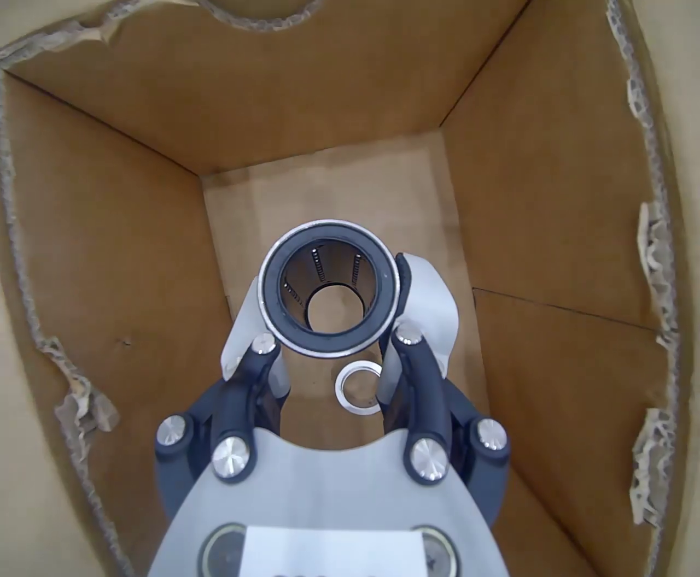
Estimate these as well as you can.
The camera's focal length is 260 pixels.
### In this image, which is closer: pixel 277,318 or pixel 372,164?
Pixel 277,318.

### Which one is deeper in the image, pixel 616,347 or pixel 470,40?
Pixel 470,40.

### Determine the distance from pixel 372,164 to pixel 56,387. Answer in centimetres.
23.6 cm.

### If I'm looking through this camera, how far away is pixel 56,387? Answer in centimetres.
9.4 cm.

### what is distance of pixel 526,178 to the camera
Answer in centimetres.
13.4 cm.

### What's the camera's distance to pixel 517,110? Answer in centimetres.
12.8 cm.

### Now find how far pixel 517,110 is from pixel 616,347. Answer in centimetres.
12.2 cm.

